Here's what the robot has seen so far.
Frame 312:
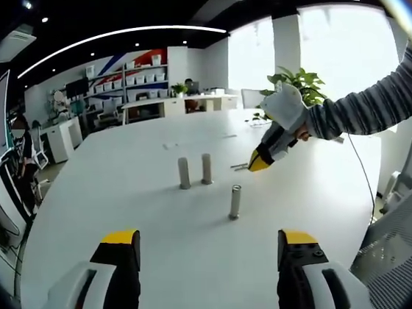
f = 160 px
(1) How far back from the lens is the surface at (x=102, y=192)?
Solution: 31 cm.
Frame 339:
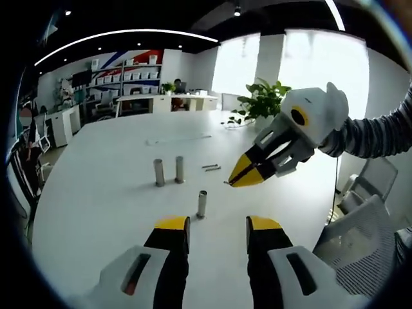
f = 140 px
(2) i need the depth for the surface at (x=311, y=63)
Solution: 157 cm.
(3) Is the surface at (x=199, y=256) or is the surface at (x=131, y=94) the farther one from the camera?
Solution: The surface at (x=131, y=94).
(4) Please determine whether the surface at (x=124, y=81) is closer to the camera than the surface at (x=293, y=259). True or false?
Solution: False.
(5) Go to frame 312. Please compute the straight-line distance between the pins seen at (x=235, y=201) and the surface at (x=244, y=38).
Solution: 436 cm.
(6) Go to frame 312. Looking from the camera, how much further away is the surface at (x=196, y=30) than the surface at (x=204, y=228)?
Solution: 358 cm.
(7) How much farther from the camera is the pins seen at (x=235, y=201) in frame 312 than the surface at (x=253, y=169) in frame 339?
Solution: 4 cm.
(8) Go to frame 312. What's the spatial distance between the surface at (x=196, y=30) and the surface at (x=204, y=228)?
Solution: 543 cm.
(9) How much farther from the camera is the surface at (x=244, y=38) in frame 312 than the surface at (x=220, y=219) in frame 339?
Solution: 290 cm.
